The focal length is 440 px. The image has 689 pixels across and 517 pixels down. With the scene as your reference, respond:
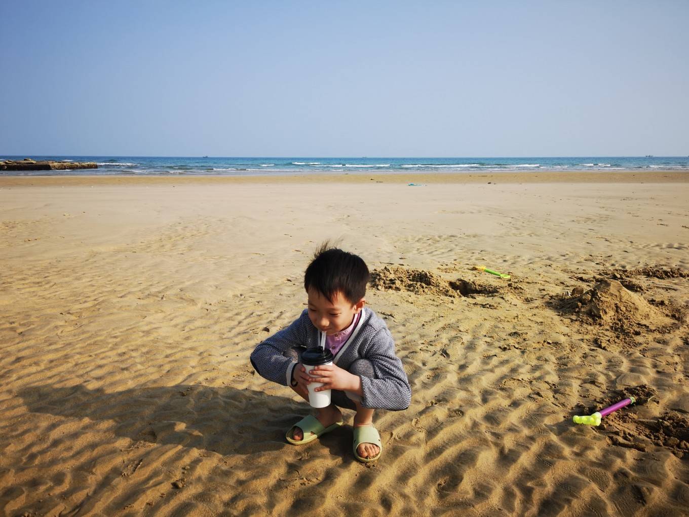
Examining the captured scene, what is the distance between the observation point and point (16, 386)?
321 centimetres

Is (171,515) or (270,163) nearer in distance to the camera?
(171,515)

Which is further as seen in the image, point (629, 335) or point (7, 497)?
point (629, 335)

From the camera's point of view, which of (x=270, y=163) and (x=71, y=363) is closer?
(x=71, y=363)

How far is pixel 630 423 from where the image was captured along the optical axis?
2.72 metres

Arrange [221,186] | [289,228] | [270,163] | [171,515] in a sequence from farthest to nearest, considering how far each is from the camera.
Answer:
[270,163] → [221,186] → [289,228] → [171,515]

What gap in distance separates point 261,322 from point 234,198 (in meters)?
11.9

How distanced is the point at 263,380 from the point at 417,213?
957 cm

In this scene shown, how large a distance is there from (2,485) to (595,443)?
322 centimetres

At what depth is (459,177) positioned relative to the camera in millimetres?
31781

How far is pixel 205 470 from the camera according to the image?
7.76 feet

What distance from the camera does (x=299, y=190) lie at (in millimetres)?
19969

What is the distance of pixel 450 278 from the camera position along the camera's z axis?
5.88 meters

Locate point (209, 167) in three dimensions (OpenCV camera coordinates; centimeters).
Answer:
(-1392, -947, 4516)

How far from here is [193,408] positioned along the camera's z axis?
2.95m

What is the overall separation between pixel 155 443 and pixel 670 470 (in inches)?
112

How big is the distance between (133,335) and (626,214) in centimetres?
1200

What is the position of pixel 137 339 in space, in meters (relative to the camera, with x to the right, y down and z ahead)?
(-1.91, 0.75, 4.03)

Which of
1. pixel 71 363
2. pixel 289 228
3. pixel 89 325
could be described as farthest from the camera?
pixel 289 228

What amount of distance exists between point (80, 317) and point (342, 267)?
3.62m

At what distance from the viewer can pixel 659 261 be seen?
21.6ft

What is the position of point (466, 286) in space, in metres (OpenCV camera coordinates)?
(1.55, 0.35, 5.54)

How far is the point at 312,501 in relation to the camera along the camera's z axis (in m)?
2.15
